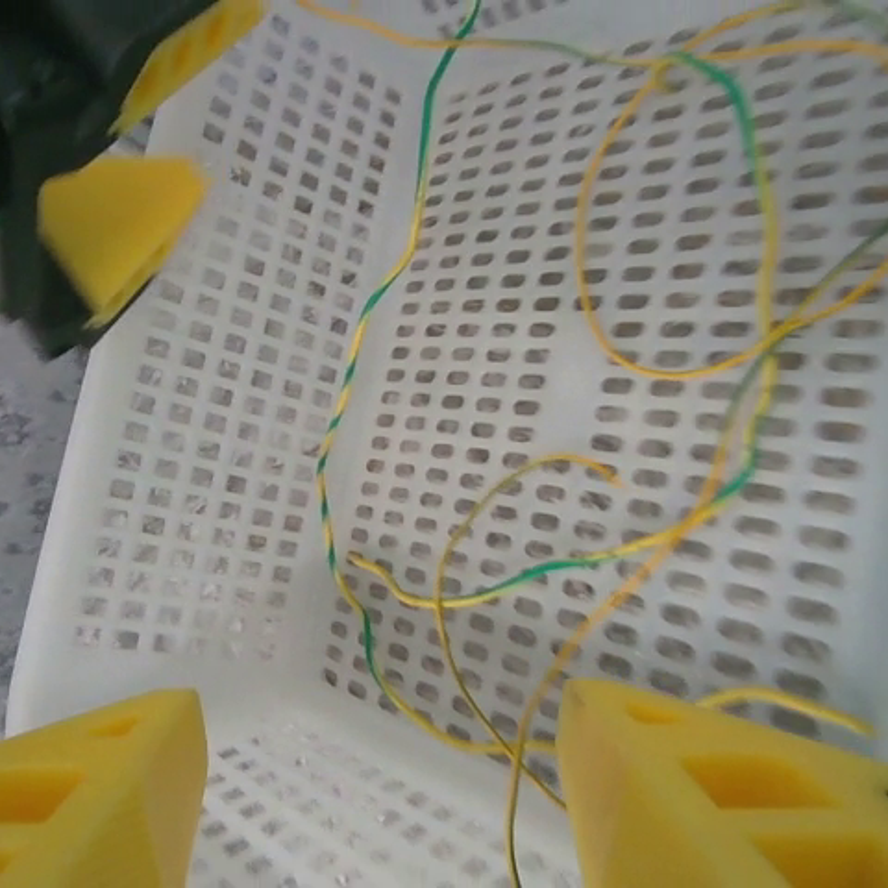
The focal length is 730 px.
finger-to-white basket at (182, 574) gap: 18.9 cm
